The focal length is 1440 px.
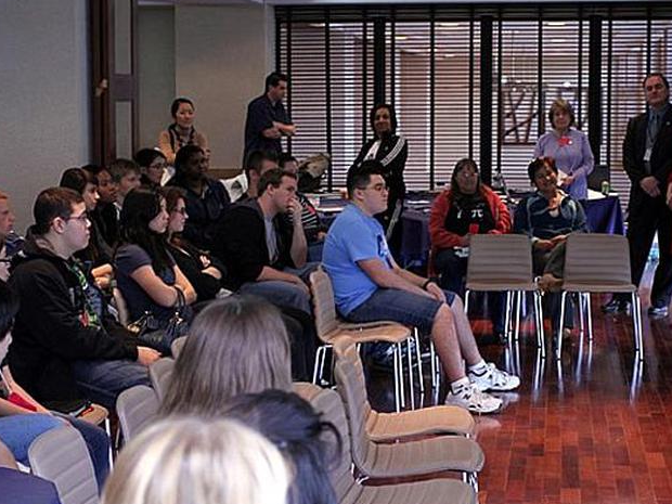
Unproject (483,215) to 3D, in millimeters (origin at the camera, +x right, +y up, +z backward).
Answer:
(1054, 263, -10245)

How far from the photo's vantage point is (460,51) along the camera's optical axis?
17.7 meters

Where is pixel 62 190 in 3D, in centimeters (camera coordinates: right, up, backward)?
(-117, 26, -614)

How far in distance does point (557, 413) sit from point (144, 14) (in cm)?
1146

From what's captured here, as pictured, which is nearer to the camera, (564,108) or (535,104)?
(564,108)

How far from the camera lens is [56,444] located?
3706mm

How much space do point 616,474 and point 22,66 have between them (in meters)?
5.47

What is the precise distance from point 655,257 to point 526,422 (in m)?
8.19

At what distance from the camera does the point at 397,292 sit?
26.8ft

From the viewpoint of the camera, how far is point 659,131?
37.0 ft

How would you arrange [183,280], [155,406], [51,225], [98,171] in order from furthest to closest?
[98,171] → [183,280] → [51,225] → [155,406]

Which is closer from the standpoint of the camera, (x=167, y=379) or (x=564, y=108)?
(x=167, y=379)

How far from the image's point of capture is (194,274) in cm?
775

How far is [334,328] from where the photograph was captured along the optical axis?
7921 millimetres

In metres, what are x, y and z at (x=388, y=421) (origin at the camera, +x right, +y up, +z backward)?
(0.20, -0.65, -5.51)

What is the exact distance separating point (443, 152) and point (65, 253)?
12146 millimetres

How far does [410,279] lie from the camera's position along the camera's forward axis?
843 centimetres

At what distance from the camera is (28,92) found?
402 inches

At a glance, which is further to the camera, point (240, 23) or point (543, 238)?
point (240, 23)

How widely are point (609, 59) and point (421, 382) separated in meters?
9.74

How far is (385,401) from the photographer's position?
8371 mm

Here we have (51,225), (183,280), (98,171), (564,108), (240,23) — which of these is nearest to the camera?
(51,225)

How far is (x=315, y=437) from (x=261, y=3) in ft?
51.0
